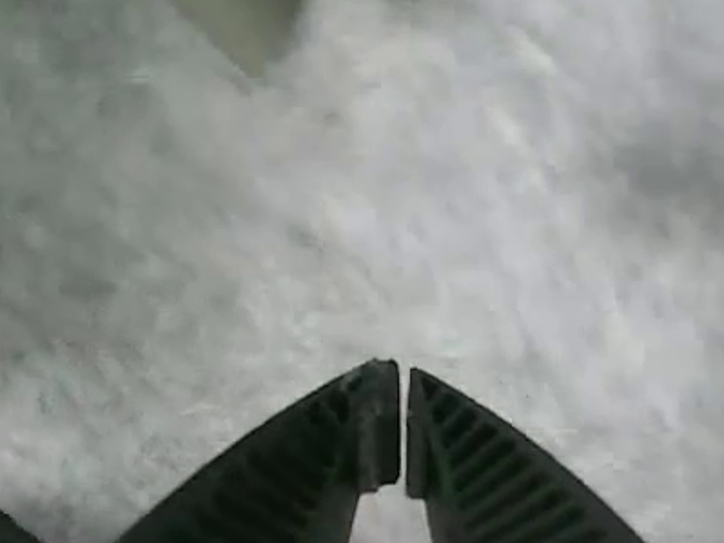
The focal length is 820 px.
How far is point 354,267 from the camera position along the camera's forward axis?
190 millimetres

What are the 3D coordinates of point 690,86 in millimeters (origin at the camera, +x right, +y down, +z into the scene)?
(66, -37, 159)

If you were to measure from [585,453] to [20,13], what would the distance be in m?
0.164

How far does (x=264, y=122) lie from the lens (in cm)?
17.5

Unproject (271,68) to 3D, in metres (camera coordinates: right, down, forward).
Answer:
(-0.018, -0.041, 0.169)

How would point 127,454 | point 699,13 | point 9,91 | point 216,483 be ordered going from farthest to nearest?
point 127,454 → point 9,91 → point 699,13 → point 216,483

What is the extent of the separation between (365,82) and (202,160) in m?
0.040

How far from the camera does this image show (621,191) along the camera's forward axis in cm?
17.2

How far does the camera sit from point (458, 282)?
7.43 inches

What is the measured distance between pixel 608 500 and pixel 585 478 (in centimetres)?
1.0

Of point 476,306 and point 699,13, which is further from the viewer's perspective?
point 476,306

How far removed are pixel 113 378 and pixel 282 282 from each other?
5.4 cm

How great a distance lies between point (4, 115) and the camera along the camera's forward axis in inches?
7.18

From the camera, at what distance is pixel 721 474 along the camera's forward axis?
0.681 feet

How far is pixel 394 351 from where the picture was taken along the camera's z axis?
20.1cm

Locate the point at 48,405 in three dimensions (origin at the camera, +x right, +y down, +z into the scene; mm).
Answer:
(-80, 34, 223)

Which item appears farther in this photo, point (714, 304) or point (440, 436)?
point (714, 304)

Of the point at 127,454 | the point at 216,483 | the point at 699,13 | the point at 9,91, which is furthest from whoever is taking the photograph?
the point at 127,454

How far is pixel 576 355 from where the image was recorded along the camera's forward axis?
19.5cm

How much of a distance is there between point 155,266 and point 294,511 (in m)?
0.107

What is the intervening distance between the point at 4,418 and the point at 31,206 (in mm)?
65

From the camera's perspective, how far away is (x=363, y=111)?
6.73 inches

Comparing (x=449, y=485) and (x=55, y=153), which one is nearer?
(x=449, y=485)
